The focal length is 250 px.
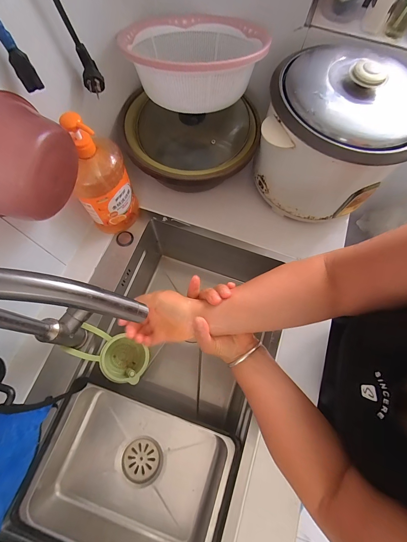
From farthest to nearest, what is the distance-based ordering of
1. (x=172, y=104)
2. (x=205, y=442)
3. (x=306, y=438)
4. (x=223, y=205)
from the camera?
(x=223, y=205)
(x=205, y=442)
(x=172, y=104)
(x=306, y=438)

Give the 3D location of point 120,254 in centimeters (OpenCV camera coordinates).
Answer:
(-19.9, -3.9, 60.5)

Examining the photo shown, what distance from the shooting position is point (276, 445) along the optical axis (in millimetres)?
336

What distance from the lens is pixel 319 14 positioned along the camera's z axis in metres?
0.54

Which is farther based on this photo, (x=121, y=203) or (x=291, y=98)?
(x=121, y=203)

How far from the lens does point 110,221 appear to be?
56.0 cm

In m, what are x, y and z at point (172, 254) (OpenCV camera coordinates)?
(-0.099, -0.053, 0.792)

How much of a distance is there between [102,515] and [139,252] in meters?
0.55

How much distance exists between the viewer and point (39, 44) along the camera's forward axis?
0.35 metres

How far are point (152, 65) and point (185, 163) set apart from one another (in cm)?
24.0

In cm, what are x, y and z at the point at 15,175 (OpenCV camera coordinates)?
(-23.4, -11.9, 31.2)

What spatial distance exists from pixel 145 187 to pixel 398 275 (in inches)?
21.87

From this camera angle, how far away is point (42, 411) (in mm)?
343

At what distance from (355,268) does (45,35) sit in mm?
530

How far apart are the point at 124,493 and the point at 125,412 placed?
17.0cm

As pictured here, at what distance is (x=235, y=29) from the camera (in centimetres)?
54.9

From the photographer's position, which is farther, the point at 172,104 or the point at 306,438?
the point at 172,104

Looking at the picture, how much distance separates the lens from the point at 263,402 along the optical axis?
0.35 meters

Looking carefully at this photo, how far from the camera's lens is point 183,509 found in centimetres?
51.4

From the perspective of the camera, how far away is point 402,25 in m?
0.52

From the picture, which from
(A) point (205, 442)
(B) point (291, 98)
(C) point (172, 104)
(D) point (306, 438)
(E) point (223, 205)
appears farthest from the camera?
(E) point (223, 205)

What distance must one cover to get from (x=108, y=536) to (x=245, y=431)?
1.009 feet
